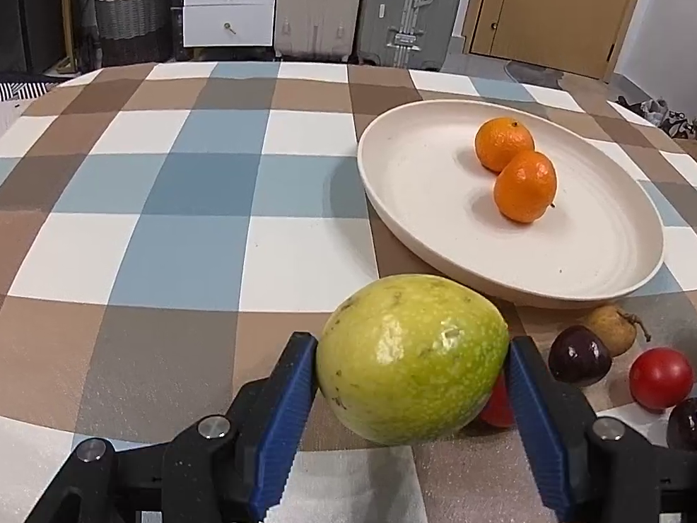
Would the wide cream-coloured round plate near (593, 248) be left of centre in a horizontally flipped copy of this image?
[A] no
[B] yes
B
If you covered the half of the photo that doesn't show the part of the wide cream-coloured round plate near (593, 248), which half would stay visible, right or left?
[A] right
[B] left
A
